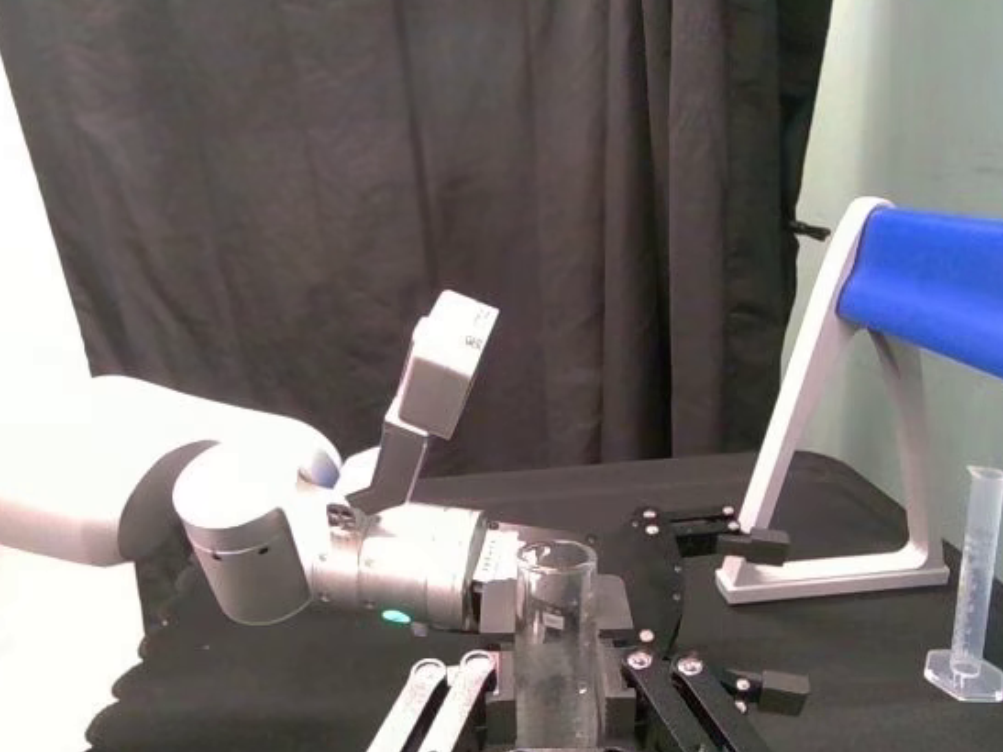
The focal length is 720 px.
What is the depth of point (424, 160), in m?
1.14
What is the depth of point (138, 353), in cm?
128.2
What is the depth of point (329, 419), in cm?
128.5
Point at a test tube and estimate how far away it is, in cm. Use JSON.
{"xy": [558, 712], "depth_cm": 14.7}
